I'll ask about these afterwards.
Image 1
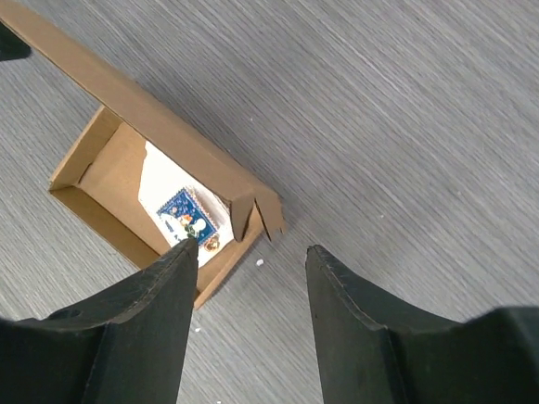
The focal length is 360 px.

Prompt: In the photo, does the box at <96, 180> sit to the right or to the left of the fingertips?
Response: left

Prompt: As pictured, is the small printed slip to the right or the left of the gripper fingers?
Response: left

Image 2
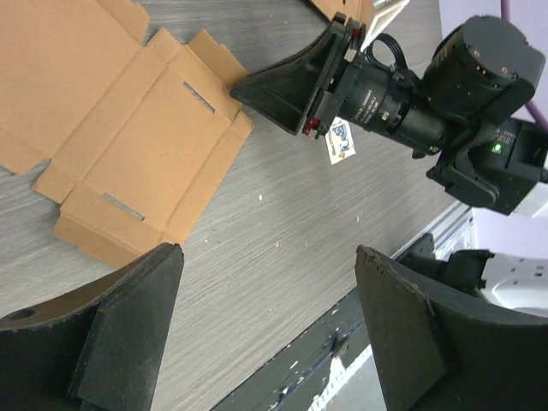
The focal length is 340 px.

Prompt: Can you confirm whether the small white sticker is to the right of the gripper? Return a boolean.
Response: true

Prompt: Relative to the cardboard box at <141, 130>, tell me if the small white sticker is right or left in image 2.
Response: right

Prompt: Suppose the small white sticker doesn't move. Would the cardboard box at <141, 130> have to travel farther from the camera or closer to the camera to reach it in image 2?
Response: farther

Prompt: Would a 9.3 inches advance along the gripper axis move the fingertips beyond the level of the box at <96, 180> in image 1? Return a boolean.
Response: true

